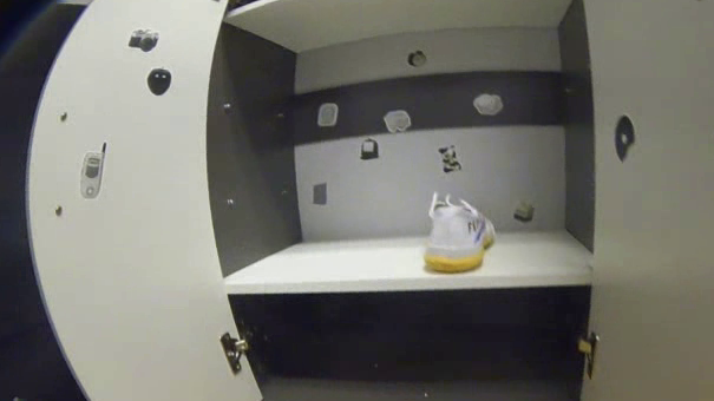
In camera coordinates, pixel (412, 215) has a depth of 26 in.
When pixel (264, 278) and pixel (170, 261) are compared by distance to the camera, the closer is pixel (170, 261).
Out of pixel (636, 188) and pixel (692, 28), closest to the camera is pixel (692, 28).
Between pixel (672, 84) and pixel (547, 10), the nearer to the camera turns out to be pixel (672, 84).
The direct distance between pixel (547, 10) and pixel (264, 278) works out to 24 in.
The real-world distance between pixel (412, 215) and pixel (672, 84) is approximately 21 in.
